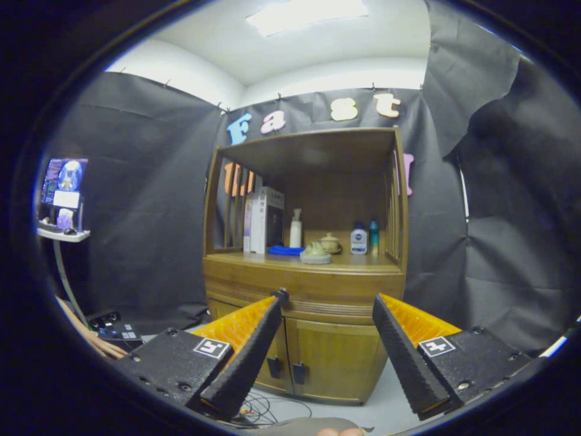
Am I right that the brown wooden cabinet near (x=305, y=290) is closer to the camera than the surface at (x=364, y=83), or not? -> Yes.
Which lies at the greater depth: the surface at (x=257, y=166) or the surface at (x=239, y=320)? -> The surface at (x=257, y=166).
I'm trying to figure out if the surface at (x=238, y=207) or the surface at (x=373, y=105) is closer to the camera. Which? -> The surface at (x=238, y=207).
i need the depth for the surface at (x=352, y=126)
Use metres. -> Approx. 1.099 m.
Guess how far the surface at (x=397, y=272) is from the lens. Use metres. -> Approx. 0.359 m.
